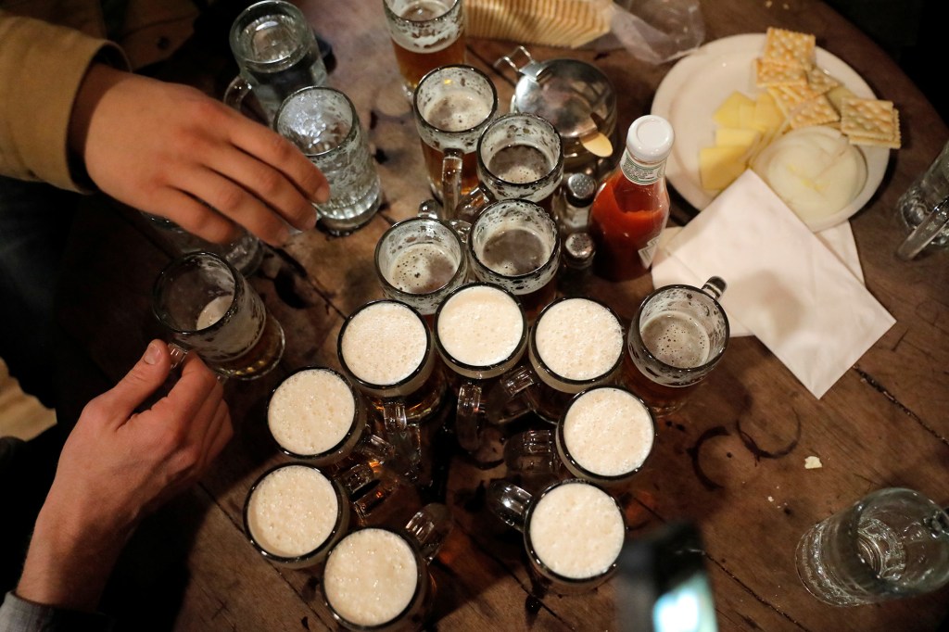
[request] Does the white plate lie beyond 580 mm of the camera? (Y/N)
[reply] Y
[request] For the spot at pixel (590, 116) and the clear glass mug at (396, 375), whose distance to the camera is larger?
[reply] the spot at pixel (590, 116)
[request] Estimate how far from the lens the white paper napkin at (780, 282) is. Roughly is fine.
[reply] approx. 681 mm
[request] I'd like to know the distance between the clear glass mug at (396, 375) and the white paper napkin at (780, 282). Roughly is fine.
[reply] approx. 309 mm
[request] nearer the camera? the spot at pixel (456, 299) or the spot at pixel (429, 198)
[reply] the spot at pixel (456, 299)
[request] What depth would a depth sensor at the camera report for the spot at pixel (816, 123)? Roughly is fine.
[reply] approx. 722 mm
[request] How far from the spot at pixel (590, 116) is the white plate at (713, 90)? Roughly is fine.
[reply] approx. 116 mm
